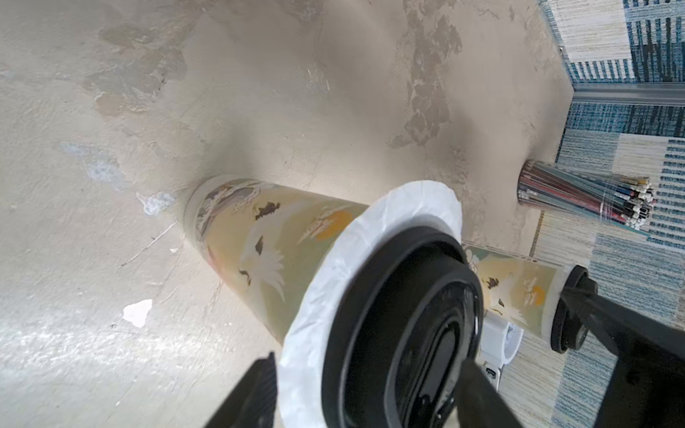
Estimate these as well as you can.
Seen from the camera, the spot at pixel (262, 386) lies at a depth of 8.9 cm.
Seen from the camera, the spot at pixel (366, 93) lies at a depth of 34.5 cm.
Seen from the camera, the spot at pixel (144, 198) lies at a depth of 24.4 cm.
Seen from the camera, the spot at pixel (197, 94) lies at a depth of 24.8 cm.
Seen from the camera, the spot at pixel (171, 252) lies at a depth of 26.4 cm.
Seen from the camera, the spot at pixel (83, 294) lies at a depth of 23.7 cm.
